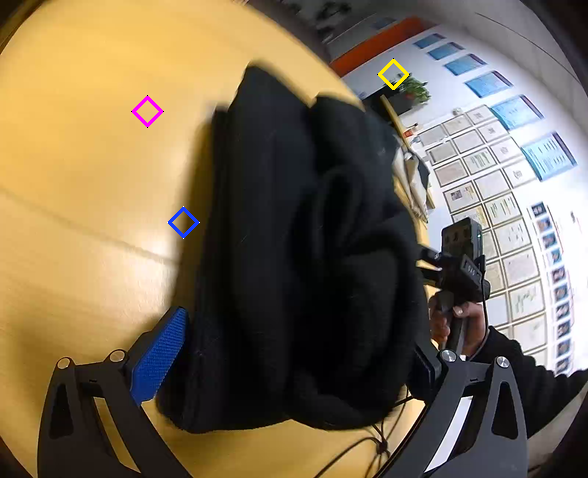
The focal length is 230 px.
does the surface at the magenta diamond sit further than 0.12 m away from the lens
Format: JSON {"result": true}
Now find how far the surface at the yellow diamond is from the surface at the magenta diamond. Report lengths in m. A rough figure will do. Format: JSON {"result_m": 4.38}
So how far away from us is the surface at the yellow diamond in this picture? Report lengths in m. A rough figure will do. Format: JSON {"result_m": 2.84}
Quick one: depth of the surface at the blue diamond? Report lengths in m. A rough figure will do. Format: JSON {"result_m": 0.17}
